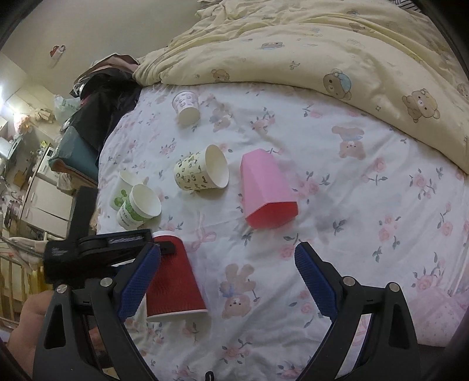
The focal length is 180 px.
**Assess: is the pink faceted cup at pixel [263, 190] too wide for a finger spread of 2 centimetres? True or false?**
True.

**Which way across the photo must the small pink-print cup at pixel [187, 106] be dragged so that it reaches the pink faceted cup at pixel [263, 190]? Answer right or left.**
right

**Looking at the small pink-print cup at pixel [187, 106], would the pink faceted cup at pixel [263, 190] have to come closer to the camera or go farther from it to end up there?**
farther

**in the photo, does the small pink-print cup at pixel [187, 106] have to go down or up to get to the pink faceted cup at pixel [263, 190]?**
down

